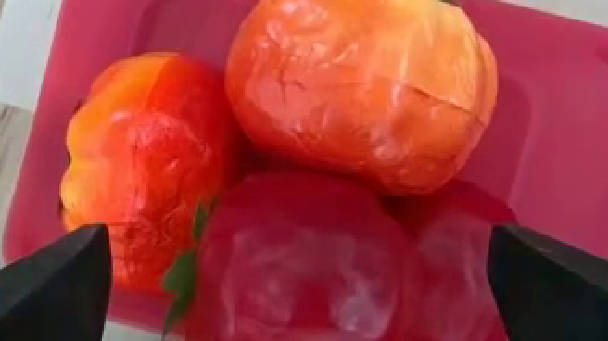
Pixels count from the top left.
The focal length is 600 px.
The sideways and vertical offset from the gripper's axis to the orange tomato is 20 millimetres right and 21 millimetres up.
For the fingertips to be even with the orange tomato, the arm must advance 56 millimetres.
